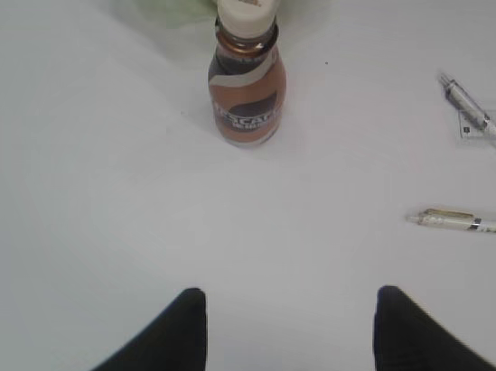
Before grasping the coffee bottle at [247, 77], does the gripper need to go left?
a. No
b. Yes
=> b
how far sideways is the pen at [455, 94] from the tool tip
a. left 6.1 inches
b. right 6.1 inches
=> b
Along the approach direction, how far is the pen at [455, 94] past the fingertips?
a. 20.0 inches
b. 31.6 inches
c. 12.7 inches
d. 8.0 inches
=> c
